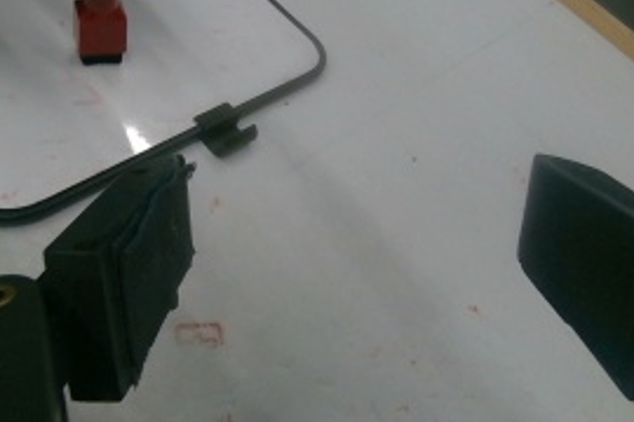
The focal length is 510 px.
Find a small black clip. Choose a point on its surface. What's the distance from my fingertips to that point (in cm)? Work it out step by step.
Where the fingertips would meet: at (356, 202), depth: about 11.2 cm
Small black clip: at (224, 137), depth: about 19.2 cm
Ahead = object depth - fingertip depth = 19.2 - 11.2 = 8.0 cm
Right of the fingertips: about -4.3 cm
Down from the fingertips: about -2.0 cm
Total distance = sqrt(ahead^2 + right^2 + down^2) = sqrt(8.0^2 + (-4.3)^2 + (-2.0)^2) = 9.3 cm
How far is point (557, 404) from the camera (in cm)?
17.9
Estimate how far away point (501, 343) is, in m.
0.185
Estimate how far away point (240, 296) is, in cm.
16.2
